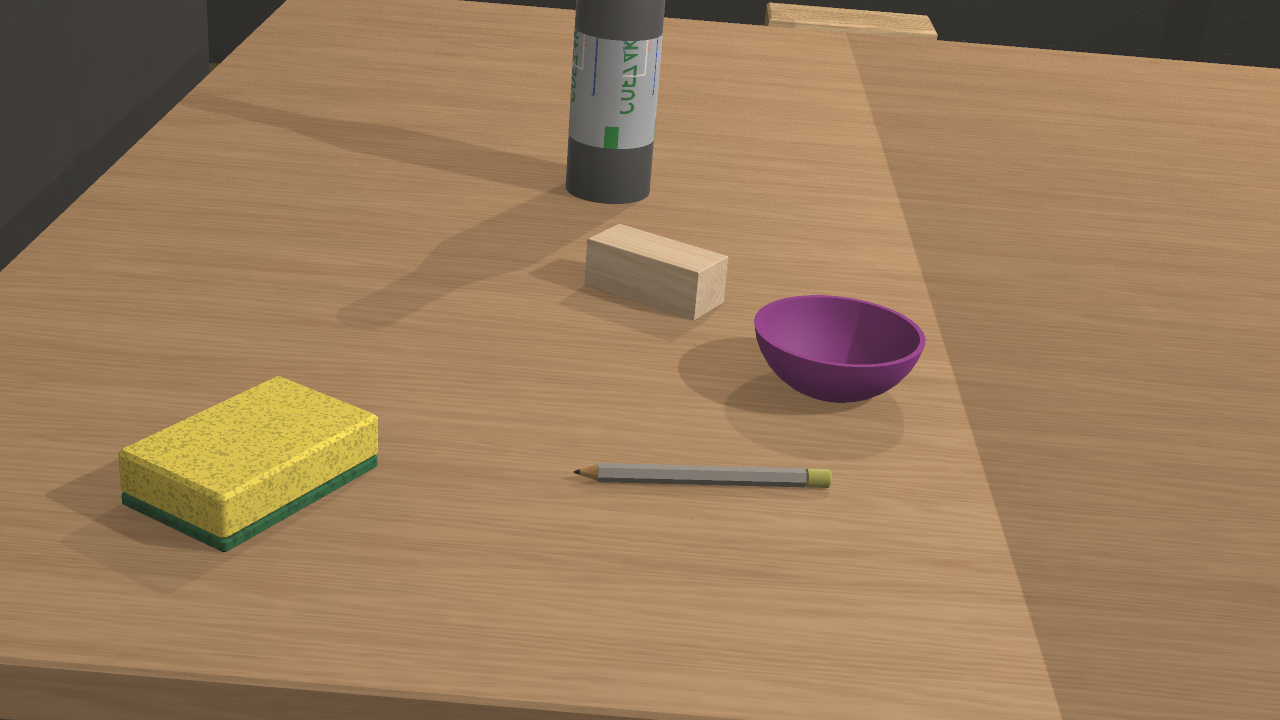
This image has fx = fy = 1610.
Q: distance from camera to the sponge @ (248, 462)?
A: Depth: 0.703 m.
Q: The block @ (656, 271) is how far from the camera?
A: Close to 0.949 m.
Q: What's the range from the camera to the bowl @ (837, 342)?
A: Its depth is about 0.905 m.
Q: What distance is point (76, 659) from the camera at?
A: Looks like 0.615 m.
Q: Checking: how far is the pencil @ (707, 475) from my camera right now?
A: 0.767 m, roughly.
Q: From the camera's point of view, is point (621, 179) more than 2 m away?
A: No
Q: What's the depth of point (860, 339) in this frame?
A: Roughly 0.903 m.
